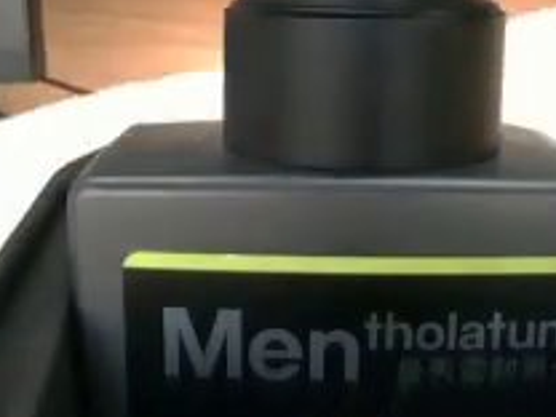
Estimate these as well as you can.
The camera sees the spot at pixel (471, 180) at a depth of 3.3 inches.
Measured point to point, the spot at pixel (407, 402) and the spot at pixel (471, 180) are 0.9 inches apart.
The distance between the lens and the spot at pixel (407, 402) is 3.4 inches.
Going straight from the spot at pixel (282, 201) to the spot at pixel (257, 148) covers 0.4 inches.
The range from the camera to the spot at pixel (257, 148) is 3.6 inches.
